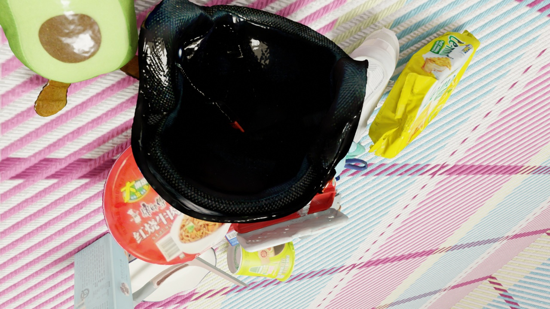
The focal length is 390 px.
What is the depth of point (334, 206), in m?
0.90
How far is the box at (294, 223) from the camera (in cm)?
70.2
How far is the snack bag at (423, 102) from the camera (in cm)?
64.0
